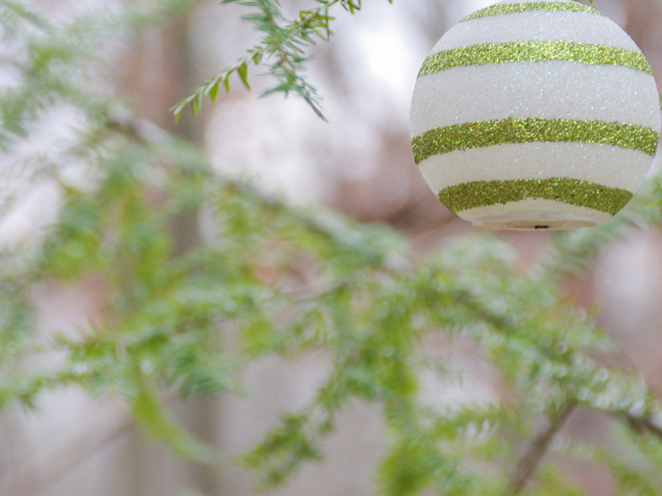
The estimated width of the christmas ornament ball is 6.0 centimeters.
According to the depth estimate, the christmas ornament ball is 27.7 centimeters from the camera.
